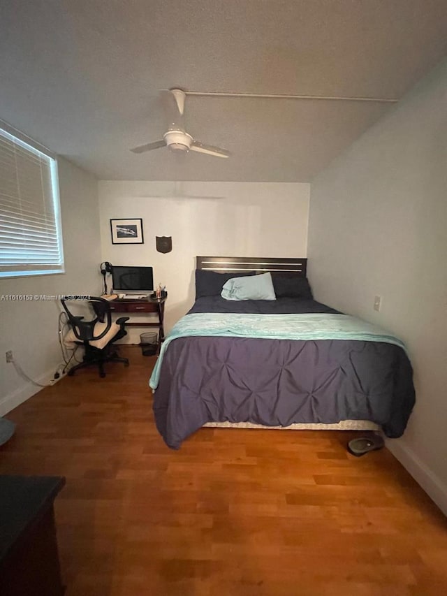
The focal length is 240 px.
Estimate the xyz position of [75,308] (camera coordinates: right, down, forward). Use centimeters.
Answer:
(-172, 12, 274)

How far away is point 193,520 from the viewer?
1150 millimetres

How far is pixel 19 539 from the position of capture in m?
0.51

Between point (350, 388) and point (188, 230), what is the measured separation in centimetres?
273

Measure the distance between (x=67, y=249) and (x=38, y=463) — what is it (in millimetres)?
2071

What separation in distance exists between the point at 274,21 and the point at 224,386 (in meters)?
1.92

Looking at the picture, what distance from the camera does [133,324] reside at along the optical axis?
10.6 ft

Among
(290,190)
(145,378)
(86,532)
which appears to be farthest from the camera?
(290,190)

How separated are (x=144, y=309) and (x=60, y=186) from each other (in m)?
1.61

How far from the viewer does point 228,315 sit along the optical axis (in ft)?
6.46

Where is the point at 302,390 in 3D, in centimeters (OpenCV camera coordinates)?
(51, 60, 153)

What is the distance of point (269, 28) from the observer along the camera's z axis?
3.70 ft

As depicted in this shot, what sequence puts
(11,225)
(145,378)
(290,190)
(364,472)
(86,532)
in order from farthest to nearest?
(290,190) > (145,378) > (11,225) > (364,472) > (86,532)

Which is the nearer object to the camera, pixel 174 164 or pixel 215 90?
pixel 215 90

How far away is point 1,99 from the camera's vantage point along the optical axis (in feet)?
5.33

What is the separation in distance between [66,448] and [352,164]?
10.7 ft

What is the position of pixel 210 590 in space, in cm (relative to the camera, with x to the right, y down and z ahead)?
(-5, 113, 91)

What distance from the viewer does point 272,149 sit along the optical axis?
91.4 inches

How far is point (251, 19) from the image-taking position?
109 cm

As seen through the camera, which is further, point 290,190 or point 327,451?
point 290,190

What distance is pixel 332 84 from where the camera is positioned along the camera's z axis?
4.85 feet

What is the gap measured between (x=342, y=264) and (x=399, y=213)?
792mm

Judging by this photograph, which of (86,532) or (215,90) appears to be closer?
(86,532)
